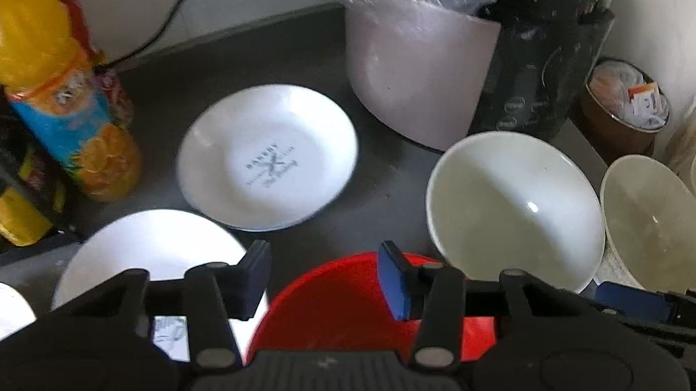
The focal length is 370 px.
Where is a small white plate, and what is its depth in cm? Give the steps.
Pixel: (267, 154)
Edge pixels: (176, 174), (357, 141)
Span in the image = √((357 - 176)² + (174 - 141)²) = 184 px
Actual span ≈ 17.5 cm
Depth = focal length × actual span / span in the image = 370 × 17.5 / 184 = 35.2 cm
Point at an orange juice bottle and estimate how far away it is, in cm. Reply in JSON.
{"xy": [54, 87], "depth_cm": 23.6}
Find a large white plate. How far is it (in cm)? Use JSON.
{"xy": [145, 257], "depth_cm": 30.6}
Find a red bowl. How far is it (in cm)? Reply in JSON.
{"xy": [345, 307], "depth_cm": 24.4}
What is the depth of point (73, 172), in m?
0.301
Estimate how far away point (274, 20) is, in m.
0.455
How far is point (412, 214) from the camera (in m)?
0.337
